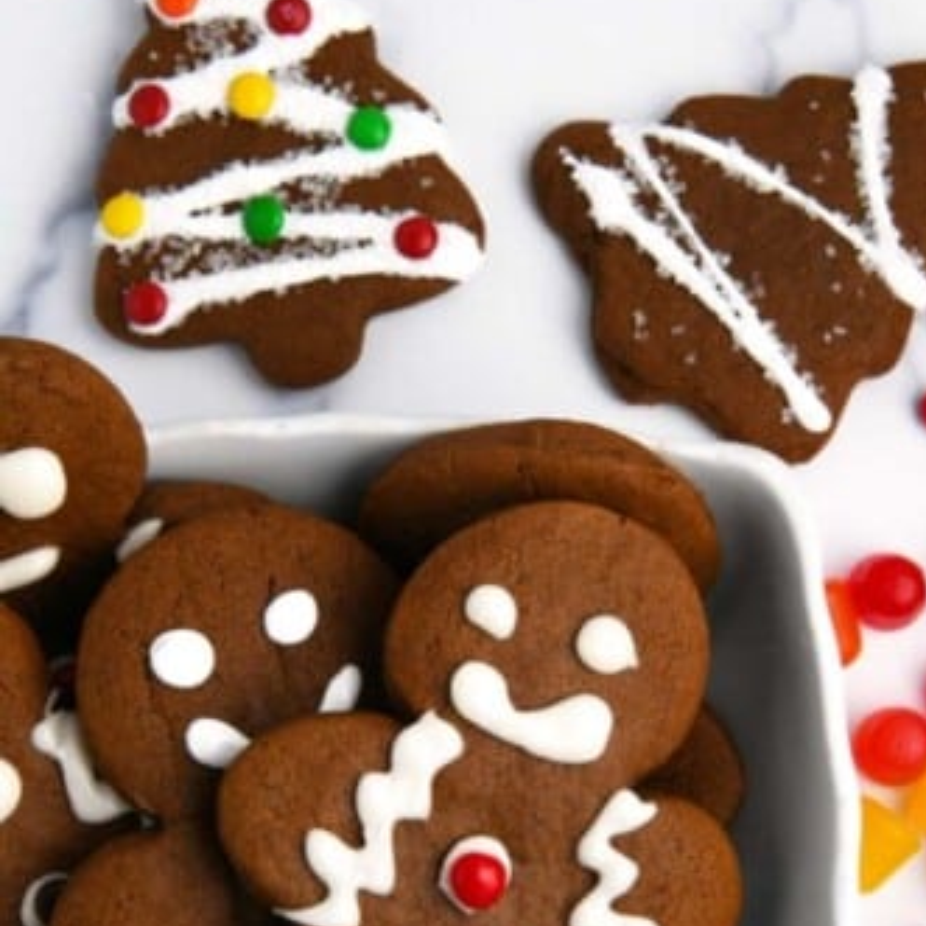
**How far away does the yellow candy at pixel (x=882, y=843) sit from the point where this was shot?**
roughly 56.1 cm

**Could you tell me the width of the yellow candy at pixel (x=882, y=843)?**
roughly 1.4 cm

